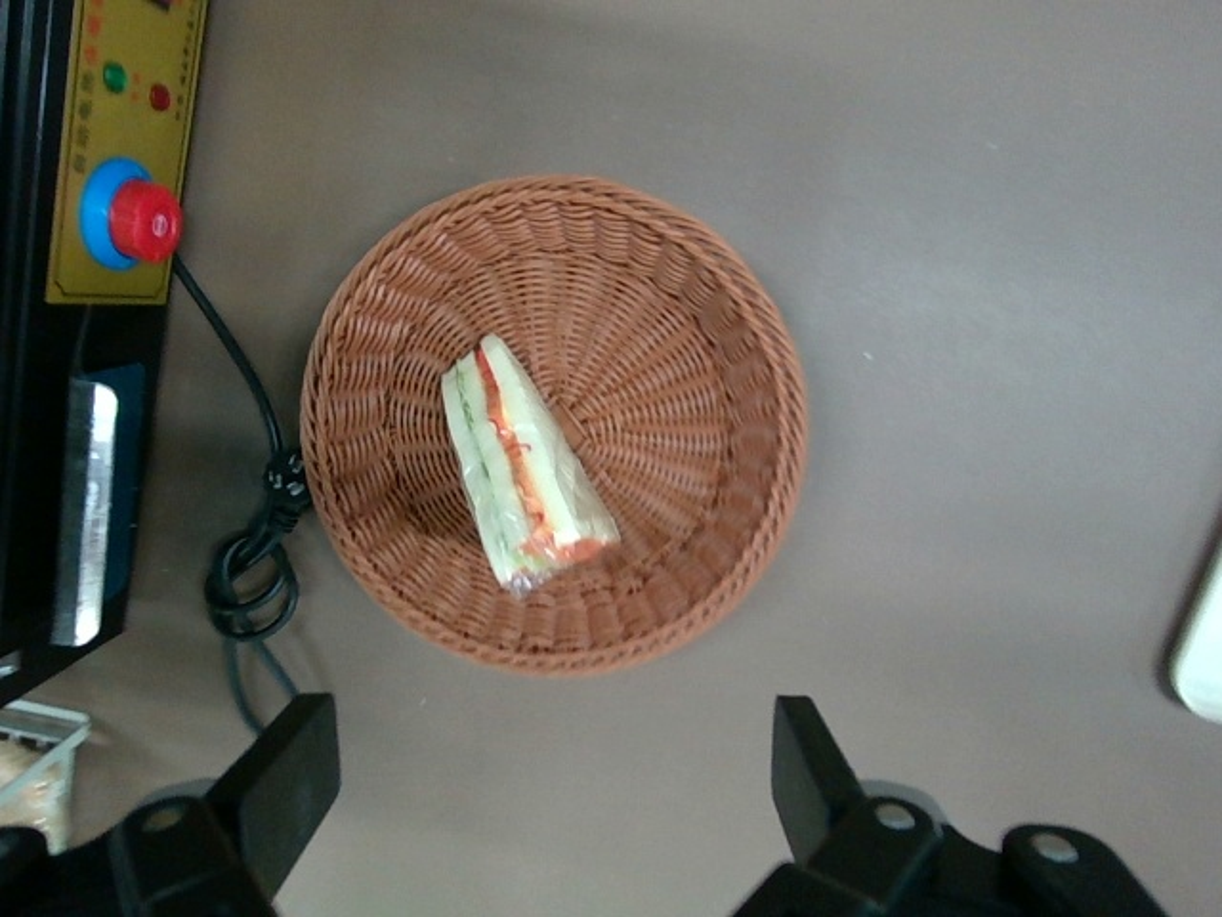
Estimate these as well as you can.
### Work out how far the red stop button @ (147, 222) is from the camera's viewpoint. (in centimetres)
38.0

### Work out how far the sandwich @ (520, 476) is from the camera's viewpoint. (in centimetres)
38.4

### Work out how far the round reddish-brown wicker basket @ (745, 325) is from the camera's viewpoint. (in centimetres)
41.5

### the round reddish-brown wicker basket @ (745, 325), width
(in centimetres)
29.1

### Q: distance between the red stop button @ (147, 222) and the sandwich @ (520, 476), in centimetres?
23.3

